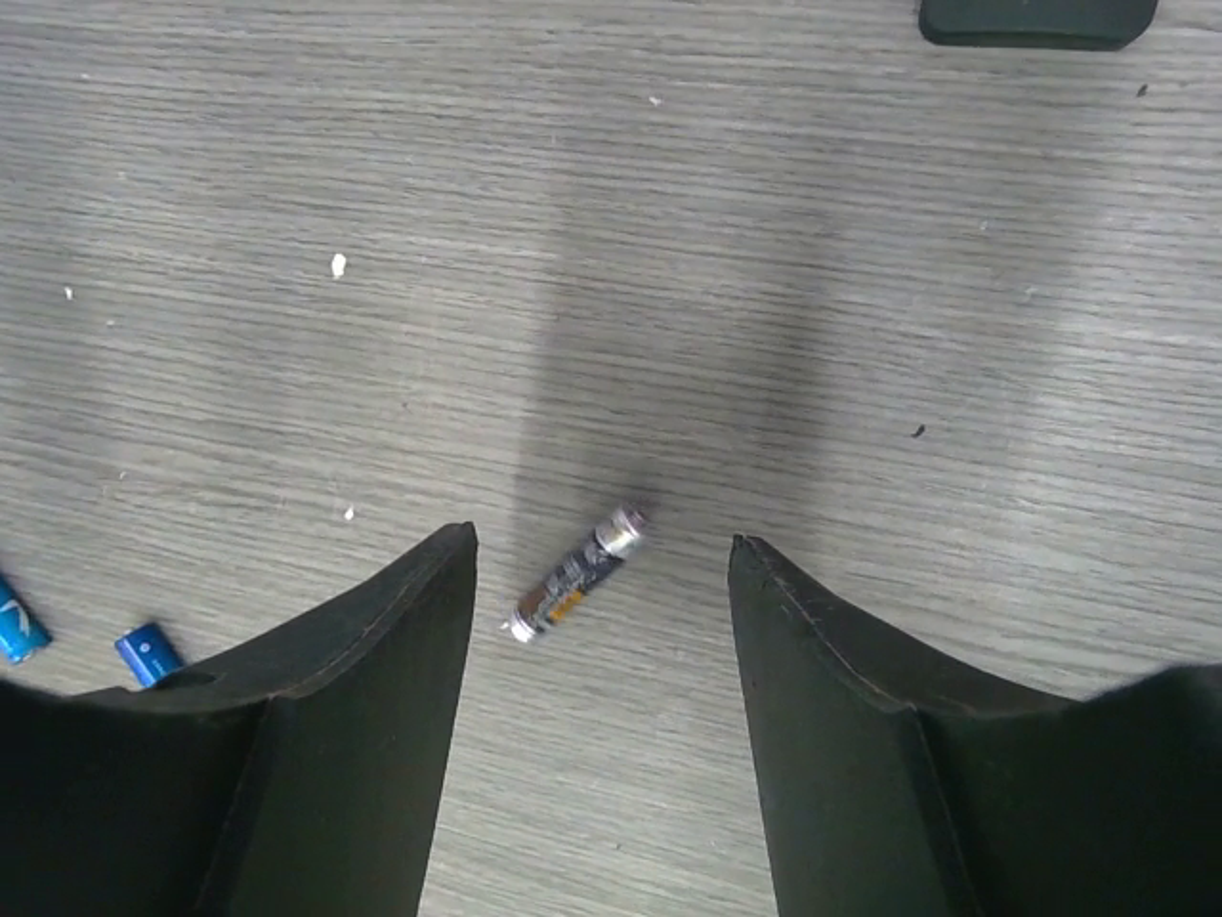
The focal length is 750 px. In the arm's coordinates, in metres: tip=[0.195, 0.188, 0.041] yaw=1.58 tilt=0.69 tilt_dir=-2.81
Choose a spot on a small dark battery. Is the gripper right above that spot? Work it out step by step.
Small dark battery: pixel (617, 535)
Going straight down, the gripper lands at: (630, 511)
Gap right in the picture ≈ -0.002 m
Gap up in the picture ≈ -0.006 m
Picture right, in the arm's axes = (cos(yaw), sin(yaw)) = (cos(1.58), sin(1.58)) = (-0.009, 1.000)
Picture up, in the arm's axes = (-sin(yaw), cos(yaw)) = (-1.000, -0.009)
Move = gap right × picture right + gap up × picture up = -0.002 × (-0.009, 1.000) + (-0.006) × (-1.000, -0.009) = (0.006, -0.002) m
Goal = tip + move = (0.195, 0.188) + (0.006, -0.002) = (0.201, 0.186) m
Length of the move = √(0.006² + (-0.002)²) = 0.006 m
Lined up (within 0.02 m)? 0.006 < 0.02, so yes
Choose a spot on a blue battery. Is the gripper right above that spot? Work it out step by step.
Blue battery: pixel (146, 648)
Going straight down, the gripper lands at: (630, 511)
Gap right in the picture ≈ -0.138 m
Gap up in the picture ≈ -0.050 m
Picture right, in the arm's axes = (cos(yaw), sin(yaw)) = (cos(1.58), sin(1.58)) = (-0.009, 1.000)
Picture up, in the arm's axes = (-sin(yaw), cos(yaw)) = (-1.000, -0.009)
Move = gap right × picture right + gap up × picture up = -0.138 × (-0.009, 1.000) + (-0.050) × (-1.000, -0.009) = (0.051, -0.138) m
Goal = tip + move = (0.195, 0.188) + (0.051, -0.138) = (0.246, 0.050) m
Length of the move = √(0.051² + (-0.138)²) = 0.147 m
Lined up (within 0.02 m)? 0.147 ≥ 0.02, so no
